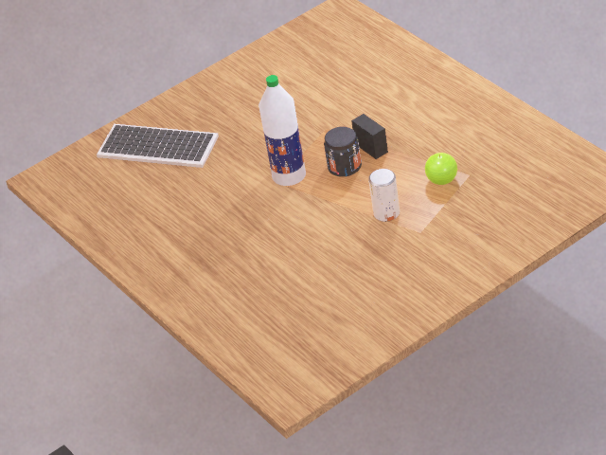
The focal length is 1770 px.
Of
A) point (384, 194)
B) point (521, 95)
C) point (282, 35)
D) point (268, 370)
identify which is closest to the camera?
point (268, 370)

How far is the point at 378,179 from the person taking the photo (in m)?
4.297

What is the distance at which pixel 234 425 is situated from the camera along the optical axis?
476.8 cm

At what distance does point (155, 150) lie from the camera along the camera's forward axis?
183.70 inches

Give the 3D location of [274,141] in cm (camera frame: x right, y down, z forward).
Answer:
(-7.2, -21.5, 442.2)

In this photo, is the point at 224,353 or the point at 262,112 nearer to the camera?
the point at 224,353

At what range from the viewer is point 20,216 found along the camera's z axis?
553.8 centimetres

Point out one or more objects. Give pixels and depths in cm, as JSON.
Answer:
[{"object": "keyboard", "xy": [157, 145], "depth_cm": 467.9}, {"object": "can", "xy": [383, 194], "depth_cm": 429.9}]

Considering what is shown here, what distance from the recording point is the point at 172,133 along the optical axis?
471.5 cm

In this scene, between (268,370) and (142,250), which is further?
(142,250)

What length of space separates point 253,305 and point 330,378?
318mm

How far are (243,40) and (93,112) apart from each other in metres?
0.593

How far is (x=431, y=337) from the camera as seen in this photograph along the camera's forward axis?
4.075m

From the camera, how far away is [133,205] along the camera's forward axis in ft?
14.882

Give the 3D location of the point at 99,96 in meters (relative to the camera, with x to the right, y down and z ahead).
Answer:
(-0.685, -0.442, 5.954)

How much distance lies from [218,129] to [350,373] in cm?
99.4

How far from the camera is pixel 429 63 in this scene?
15.806ft

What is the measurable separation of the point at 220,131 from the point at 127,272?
22.12 inches
